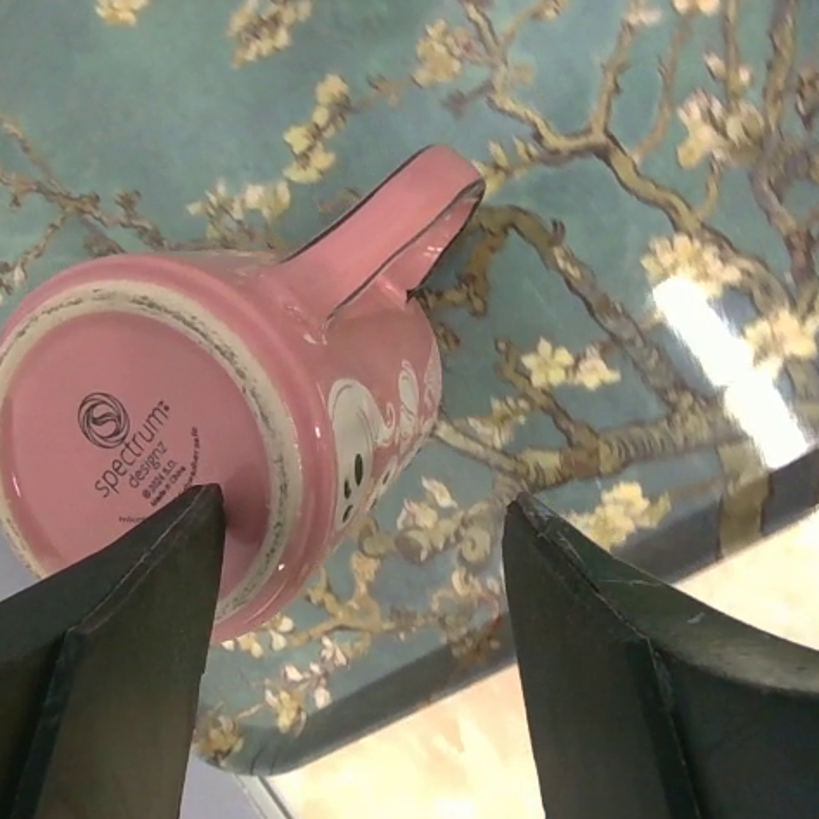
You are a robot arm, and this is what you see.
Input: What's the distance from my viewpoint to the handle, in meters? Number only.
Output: 0.167
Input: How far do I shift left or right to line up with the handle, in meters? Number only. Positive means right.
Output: +0.005
